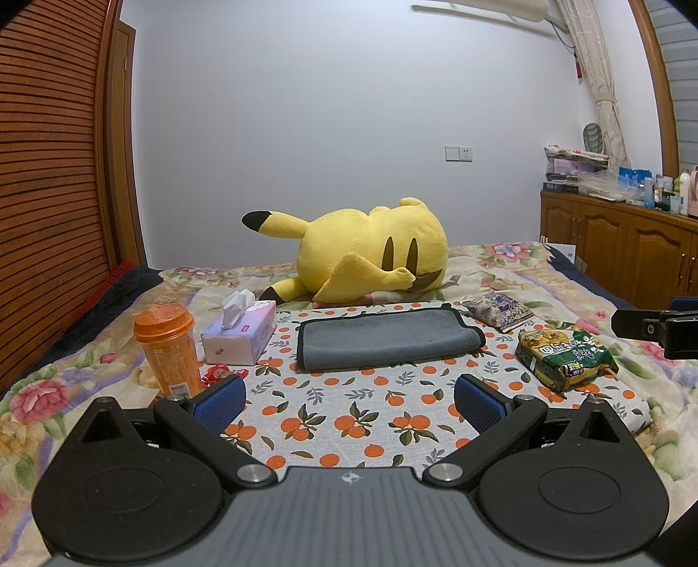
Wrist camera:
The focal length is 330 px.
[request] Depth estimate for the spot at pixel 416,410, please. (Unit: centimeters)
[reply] About 38.3 centimeters.
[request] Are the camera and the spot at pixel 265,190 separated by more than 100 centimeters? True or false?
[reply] true
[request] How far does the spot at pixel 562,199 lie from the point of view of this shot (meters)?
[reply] About 1.576 meters.
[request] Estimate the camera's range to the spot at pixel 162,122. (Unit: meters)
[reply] It's roughly 1.511 meters from the lens.
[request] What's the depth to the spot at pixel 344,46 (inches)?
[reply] The camera is 56.8 inches from the spot at pixel 344,46.
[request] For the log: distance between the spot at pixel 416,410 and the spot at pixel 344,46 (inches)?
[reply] 75.9 inches
